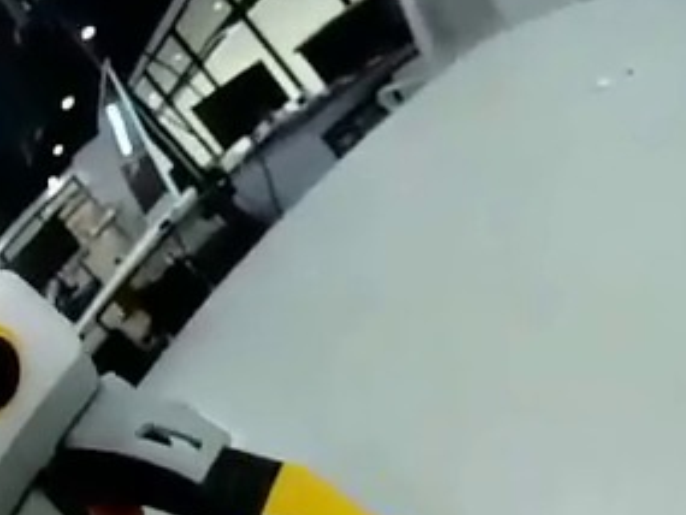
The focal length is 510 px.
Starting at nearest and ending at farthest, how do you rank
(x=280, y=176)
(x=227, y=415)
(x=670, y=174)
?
(x=670, y=174) → (x=227, y=415) → (x=280, y=176)

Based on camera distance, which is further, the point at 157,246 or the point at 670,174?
the point at 157,246

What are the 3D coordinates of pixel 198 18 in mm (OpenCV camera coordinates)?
(-1408, -2272, 4289)

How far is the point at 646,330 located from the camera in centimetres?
16.2

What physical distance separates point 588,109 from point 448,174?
131 millimetres

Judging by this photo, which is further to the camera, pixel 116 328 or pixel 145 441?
pixel 116 328

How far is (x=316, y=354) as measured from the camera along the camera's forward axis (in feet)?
1.040

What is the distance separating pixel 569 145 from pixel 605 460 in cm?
25.9

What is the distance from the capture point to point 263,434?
11.15 inches

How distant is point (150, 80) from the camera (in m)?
5.136

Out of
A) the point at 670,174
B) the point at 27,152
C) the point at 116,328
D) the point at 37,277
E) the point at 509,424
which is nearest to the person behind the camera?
the point at 509,424

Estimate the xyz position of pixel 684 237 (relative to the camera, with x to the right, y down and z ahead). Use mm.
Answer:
(146, -15, 185)

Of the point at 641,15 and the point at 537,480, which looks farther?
the point at 641,15

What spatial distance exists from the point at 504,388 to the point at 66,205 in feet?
18.866

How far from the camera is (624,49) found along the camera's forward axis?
450 millimetres

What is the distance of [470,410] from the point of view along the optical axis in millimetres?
191

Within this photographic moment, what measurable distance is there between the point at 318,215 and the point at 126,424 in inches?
18.17

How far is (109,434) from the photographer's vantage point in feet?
0.501

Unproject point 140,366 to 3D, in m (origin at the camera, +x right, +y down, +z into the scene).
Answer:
(-1.619, 0.792, 3.739)

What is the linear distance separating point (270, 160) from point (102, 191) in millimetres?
3735

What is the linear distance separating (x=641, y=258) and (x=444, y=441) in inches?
4.60

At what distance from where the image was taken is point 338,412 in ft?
0.822

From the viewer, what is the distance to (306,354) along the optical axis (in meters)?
0.325
